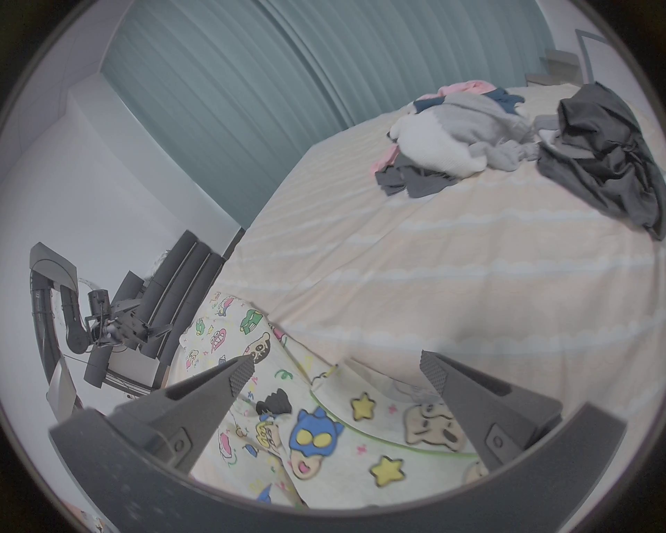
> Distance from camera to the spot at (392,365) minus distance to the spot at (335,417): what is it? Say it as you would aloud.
Three centimetres
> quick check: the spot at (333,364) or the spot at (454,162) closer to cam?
The spot at (333,364)
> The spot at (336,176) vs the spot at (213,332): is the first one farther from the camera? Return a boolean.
True
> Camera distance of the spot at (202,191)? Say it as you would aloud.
One hundred fifty-nine centimetres
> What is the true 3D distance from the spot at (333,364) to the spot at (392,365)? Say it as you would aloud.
Six centimetres
